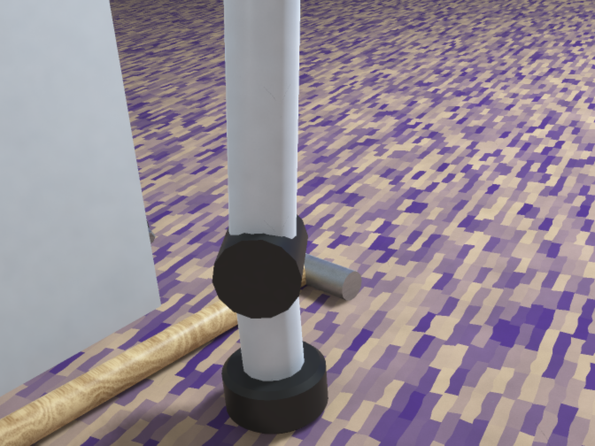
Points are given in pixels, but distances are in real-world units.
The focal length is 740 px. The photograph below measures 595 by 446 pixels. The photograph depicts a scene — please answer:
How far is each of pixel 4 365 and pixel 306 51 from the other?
123.2cm

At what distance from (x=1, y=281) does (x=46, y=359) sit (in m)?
0.080

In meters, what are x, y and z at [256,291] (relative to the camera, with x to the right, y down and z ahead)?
(-0.025, 0.042, 0.454)

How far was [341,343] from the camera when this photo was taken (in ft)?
1.929

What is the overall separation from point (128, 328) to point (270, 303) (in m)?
0.221

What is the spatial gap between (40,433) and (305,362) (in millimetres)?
183

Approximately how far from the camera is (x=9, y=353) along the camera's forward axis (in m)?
0.555

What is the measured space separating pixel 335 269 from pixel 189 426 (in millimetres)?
201

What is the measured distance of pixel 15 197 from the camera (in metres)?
0.532

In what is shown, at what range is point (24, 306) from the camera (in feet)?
1.826

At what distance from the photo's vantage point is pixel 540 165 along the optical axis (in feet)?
3.001

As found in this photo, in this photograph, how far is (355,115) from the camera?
3.841 feet

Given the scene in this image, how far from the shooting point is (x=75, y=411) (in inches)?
20.23

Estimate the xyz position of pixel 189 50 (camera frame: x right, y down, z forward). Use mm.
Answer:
(-258, -410, 1769)

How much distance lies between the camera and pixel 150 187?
943 mm

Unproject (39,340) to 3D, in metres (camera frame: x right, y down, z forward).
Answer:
(-0.199, 0.090, 0.573)

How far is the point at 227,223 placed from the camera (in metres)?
0.821
